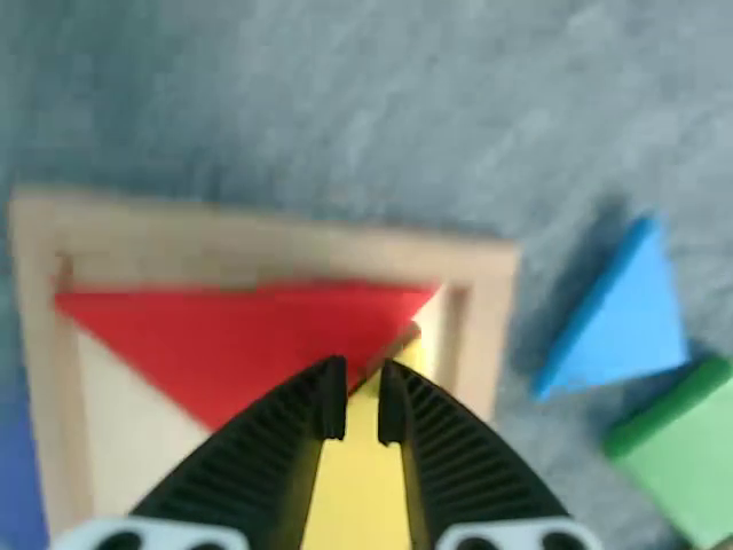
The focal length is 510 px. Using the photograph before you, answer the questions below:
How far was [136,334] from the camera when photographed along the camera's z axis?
0.12 meters

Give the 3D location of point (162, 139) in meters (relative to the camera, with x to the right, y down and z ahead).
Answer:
(-0.047, -0.030, 0.113)

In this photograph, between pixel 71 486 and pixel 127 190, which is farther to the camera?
pixel 71 486

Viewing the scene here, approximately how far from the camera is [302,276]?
0.12 m

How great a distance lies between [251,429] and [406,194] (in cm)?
5.7

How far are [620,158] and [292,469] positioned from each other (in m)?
0.09

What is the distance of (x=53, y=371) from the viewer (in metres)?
0.13

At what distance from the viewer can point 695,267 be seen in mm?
110

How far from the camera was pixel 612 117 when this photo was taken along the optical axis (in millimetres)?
103

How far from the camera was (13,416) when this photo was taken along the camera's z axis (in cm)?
13.4

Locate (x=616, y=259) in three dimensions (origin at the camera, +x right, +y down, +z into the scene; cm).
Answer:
(5.0, -0.3, 10.9)

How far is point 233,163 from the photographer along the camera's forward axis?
0.370ft

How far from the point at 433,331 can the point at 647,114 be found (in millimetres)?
62

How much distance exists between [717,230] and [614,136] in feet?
0.10

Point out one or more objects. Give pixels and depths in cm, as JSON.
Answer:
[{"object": "red triangle", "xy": [217, 332], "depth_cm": 11.9}, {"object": "light blue triangle", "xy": [619, 315], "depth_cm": 10.9}]

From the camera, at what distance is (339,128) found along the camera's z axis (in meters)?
0.11

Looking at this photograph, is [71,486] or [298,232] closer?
[298,232]
